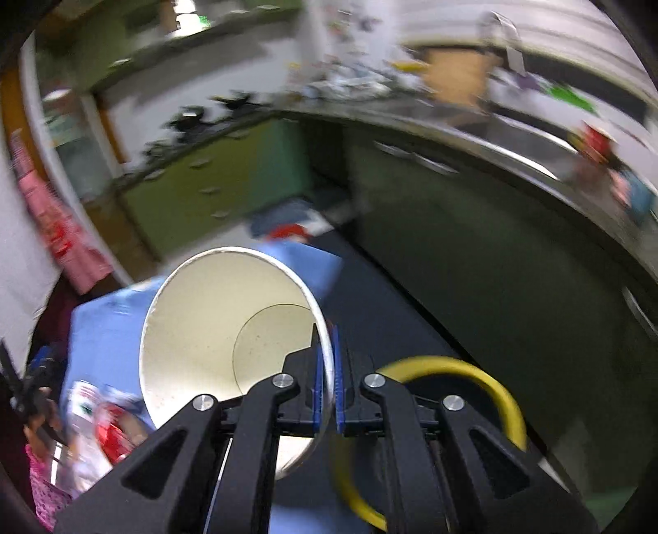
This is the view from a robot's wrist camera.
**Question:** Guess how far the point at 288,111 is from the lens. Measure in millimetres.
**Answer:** 1290 millimetres or so.

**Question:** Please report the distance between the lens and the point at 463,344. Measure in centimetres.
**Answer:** The camera is 81.4 centimetres from the point at 463,344.

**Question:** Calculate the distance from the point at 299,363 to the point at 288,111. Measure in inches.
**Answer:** I get 61.5 inches.

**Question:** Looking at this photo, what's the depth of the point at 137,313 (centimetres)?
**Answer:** Depth: 38.2 centimetres.

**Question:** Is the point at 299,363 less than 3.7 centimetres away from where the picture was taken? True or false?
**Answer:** false

